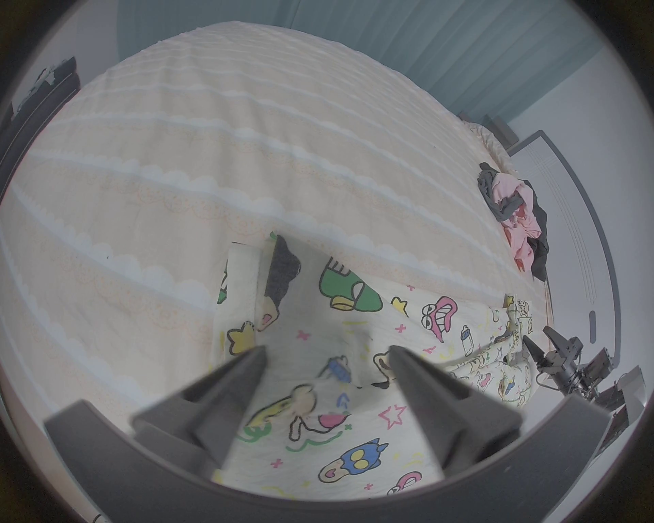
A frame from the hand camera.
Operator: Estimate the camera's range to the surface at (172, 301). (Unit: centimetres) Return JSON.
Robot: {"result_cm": 8.8}
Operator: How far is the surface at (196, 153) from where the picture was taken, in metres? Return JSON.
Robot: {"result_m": 0.119}
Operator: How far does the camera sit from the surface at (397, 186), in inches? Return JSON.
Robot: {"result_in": 7.9}
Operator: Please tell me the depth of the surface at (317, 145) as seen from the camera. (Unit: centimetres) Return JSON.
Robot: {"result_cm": 17.1}
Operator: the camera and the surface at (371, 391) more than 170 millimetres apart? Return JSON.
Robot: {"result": false}
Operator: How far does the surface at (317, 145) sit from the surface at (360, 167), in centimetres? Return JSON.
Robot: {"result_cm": 5.4}
